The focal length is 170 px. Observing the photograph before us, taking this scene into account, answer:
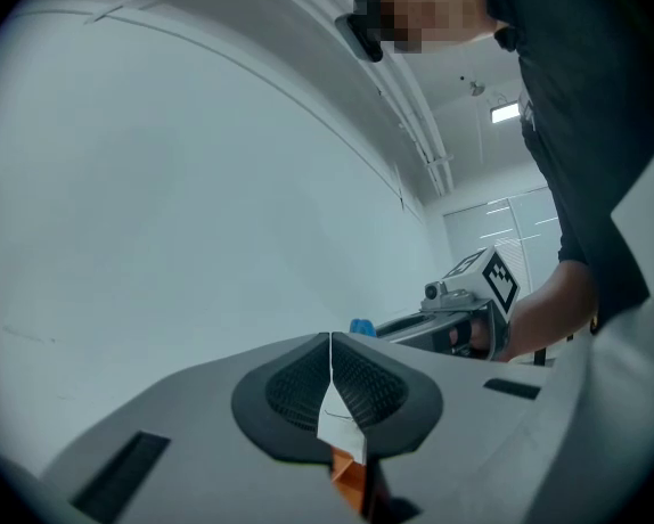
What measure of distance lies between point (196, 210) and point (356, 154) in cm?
108.9

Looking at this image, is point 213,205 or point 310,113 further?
point 310,113

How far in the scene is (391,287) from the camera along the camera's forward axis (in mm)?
1101

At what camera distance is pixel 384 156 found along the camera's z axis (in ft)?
5.150

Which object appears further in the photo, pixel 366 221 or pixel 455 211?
pixel 455 211

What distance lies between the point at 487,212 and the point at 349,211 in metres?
2.471

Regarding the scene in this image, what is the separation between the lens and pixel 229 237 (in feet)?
1.400

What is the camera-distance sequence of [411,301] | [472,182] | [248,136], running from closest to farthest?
1. [248,136]
2. [411,301]
3. [472,182]

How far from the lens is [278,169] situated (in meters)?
0.577

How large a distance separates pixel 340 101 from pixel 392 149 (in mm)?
1143

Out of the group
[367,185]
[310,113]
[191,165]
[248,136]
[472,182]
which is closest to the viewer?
[191,165]

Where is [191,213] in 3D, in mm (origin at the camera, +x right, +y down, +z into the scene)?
(-338, -117, 359)

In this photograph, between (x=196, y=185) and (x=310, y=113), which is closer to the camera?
(x=196, y=185)

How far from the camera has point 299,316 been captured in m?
0.551

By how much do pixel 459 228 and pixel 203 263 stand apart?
2.953 metres

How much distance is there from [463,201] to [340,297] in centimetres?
268.4

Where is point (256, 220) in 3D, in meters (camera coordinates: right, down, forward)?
(-0.213, -0.125, 0.493)

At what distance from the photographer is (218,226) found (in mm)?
407

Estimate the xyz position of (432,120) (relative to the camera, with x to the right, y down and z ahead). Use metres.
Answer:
(1.009, -1.364, 1.186)

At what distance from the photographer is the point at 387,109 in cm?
141.8

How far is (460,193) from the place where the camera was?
2129 millimetres

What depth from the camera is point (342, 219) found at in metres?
0.824

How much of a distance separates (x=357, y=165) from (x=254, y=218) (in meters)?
0.875
